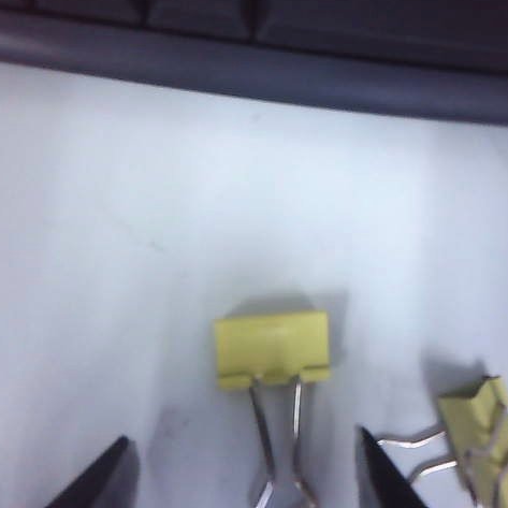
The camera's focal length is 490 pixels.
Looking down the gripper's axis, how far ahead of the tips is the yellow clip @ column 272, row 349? 0.7 in
